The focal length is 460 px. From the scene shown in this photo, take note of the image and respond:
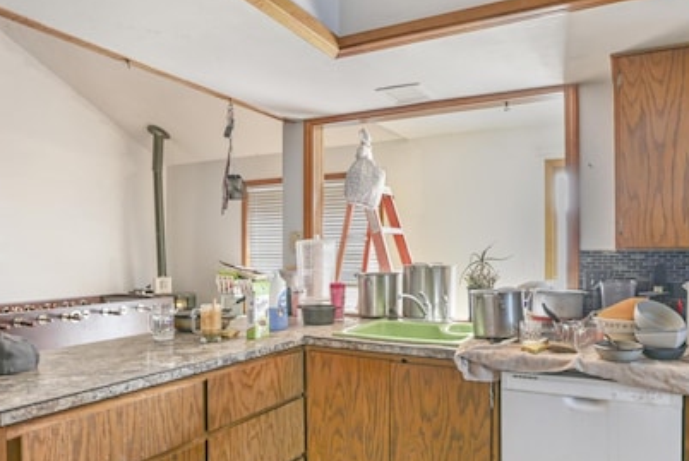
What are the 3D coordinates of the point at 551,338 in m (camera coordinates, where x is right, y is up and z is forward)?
(0.85, -0.44, 1.76)

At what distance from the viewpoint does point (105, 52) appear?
2.22 meters

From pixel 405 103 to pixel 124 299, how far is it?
11.7 feet

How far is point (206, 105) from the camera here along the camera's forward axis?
4825mm

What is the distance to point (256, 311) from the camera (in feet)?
6.80

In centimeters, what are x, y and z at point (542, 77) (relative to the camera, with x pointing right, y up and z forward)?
(98, 74, 221)

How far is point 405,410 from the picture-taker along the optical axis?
1.82m

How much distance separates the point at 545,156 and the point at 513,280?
1.07 m

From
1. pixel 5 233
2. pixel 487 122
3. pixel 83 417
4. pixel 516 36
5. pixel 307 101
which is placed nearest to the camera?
pixel 83 417

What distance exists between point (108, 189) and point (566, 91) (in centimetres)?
513

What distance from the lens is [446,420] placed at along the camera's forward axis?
1726 millimetres

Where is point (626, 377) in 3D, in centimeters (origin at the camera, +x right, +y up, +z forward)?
(90, -47, 133)

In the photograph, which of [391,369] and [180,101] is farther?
[180,101]

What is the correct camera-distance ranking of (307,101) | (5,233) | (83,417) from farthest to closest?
(5,233) → (307,101) → (83,417)

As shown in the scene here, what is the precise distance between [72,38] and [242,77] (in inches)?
26.3

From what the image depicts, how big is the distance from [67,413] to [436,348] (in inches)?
46.4

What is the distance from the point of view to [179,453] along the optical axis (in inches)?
60.4

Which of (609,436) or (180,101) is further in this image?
(180,101)

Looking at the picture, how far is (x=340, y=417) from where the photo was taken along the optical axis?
1989 millimetres

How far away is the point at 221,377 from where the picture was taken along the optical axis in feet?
5.60

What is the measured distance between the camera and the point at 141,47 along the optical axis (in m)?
2.14

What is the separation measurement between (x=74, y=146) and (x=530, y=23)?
5164 millimetres
